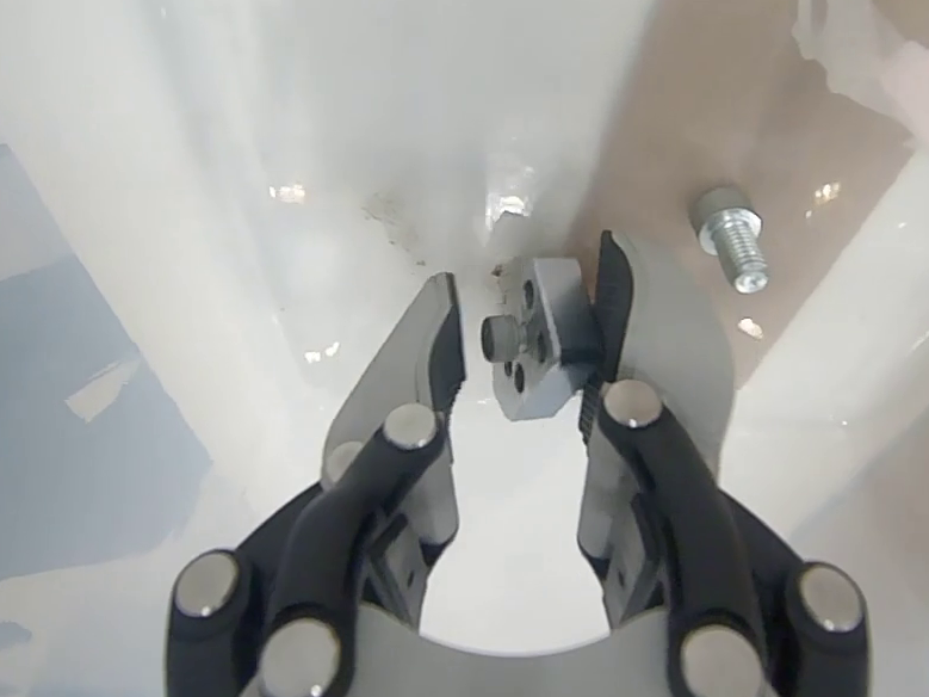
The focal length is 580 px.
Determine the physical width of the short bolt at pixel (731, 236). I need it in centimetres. 1.2 centimetres
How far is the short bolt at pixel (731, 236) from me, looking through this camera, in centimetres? 11.5 centimetres
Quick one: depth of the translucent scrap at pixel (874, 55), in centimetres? 10.0 centimetres
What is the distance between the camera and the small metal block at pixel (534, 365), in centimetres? 11.7 centimetres
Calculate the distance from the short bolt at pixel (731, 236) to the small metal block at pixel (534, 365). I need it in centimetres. 4.7 centimetres
